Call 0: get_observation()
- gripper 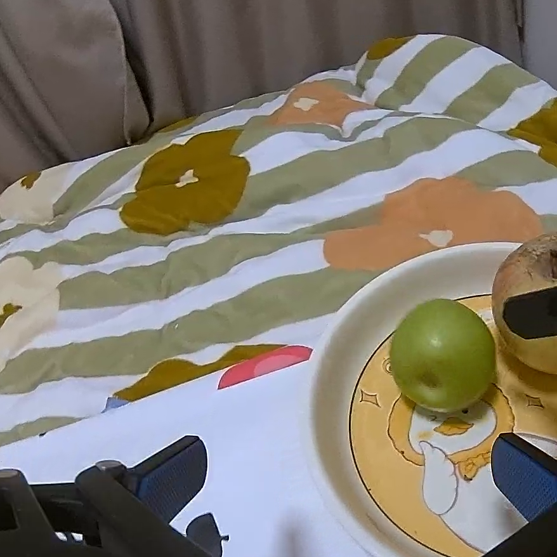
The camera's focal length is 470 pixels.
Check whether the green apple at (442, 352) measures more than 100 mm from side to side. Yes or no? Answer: No
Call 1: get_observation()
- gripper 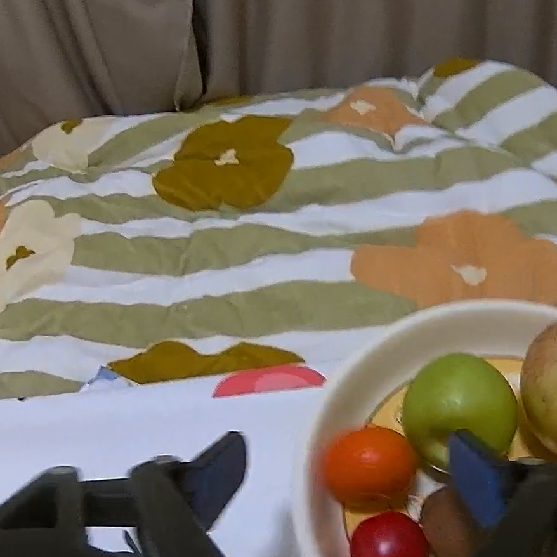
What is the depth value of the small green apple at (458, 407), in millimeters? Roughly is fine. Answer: 185
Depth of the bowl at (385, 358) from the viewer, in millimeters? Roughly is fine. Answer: 235
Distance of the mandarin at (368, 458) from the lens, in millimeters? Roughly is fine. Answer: 184
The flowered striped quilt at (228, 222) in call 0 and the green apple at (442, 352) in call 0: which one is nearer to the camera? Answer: green apple
